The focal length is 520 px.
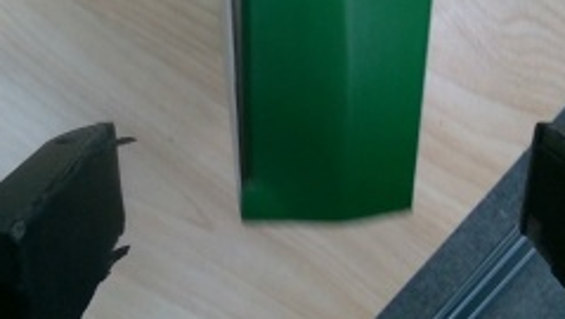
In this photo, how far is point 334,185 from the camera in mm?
75

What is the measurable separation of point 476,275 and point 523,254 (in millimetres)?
104

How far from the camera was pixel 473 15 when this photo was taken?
217 millimetres

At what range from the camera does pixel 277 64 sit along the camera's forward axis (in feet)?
0.225

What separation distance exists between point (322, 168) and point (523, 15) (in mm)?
188

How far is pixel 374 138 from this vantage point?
0.074 m

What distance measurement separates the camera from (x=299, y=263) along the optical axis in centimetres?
24.8

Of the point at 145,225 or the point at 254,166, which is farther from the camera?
the point at 145,225

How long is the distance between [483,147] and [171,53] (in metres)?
0.148

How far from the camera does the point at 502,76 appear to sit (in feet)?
0.751

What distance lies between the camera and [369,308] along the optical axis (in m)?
0.263

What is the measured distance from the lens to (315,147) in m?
0.073

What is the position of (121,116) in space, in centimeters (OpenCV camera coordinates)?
(-6.6, -1.8, 21.0)

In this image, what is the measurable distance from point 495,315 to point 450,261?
0.581 feet

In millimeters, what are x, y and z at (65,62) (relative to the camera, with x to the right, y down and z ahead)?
(-85, -38, 199)

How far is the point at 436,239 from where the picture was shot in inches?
10.03

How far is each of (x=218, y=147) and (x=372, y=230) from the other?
0.277 feet

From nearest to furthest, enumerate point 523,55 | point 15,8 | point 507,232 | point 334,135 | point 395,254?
point 334,135 < point 15,8 < point 523,55 < point 395,254 < point 507,232

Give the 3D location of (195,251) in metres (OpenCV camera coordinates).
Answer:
(-0.040, 0.042, 0.237)

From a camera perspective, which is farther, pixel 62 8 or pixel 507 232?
pixel 507 232

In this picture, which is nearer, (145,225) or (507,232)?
(145,225)

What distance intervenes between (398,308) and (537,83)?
86.7cm

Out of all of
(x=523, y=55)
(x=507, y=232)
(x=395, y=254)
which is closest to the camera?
(x=523, y=55)
